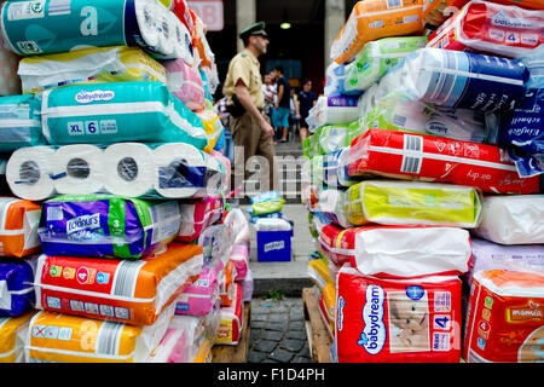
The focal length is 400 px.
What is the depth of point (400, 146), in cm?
95.2
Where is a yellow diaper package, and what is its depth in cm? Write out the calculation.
Location: (88, 68)
Endpoints: (17, 73), (160, 63)
Size in the image = sqrt((160 - 17)^2 + (73 - 63)^2) = 143 px
Actual size: about 32.0 cm
Distance from the camera = focal length * actual size / size in the image = 400 * 32.0 / 143 = 89.5 cm
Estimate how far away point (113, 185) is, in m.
0.86
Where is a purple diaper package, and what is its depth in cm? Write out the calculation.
Location: (106, 226)
Endpoints: (39, 227), (179, 224)
Size in the image = sqrt((179 - 39)^2 + (227 - 224)^2) = 140 px
Actual size: about 28.9 cm
Distance from the camera = focal length * actual size / size in the image = 400 * 28.9 / 140 = 82.6 cm
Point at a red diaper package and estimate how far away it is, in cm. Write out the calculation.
Location: (437, 161)
Endpoints: (352, 146), (538, 178)
Size in the image = sqrt((538 - 352)^2 + (178 - 146)^2) = 189 px
Actual size: about 45.4 cm
Distance from the camera = focal length * actual size / size in the image = 400 * 45.4 / 189 = 96.1 cm
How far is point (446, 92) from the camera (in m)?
0.92
